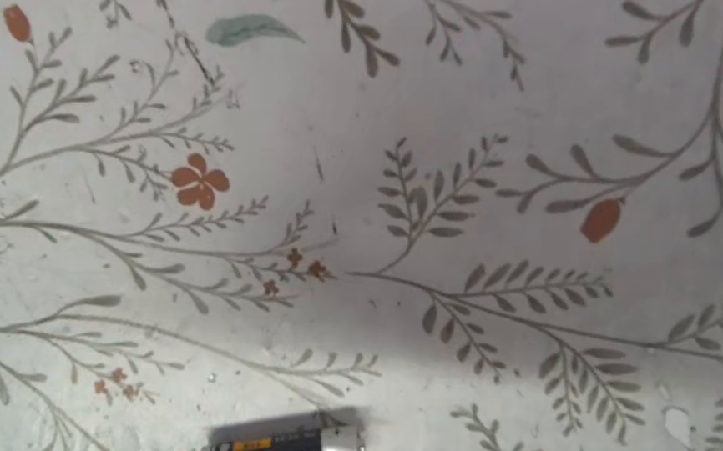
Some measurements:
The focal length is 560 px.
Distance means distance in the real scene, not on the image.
Prompt: What's the length of the vector from the spot at (44, 384) to the spot at (546, 69)?
Response: 6.1 in.

Prompt: Need depth of the spot at (442, 302) from the camera.
Response: 5.9 in.

Prompt: Between the spot at (710, 222) and the spot at (157, 18), how far is it?
Response: 5.7 in.

Prompt: 14 in: is the spot at (415, 374) farther than that from the camera?
Response: No.

Prompt: At what distance from the camera does the spot at (546, 69) appear?
Response: 5.6 in.

Prompt: How much distance separates the camera from the spot at (710, 222)?
Response: 5.8 in.

Prompt: Is the spot at (329, 384) nearer than 8 in to the camera or not?
Response: Yes.

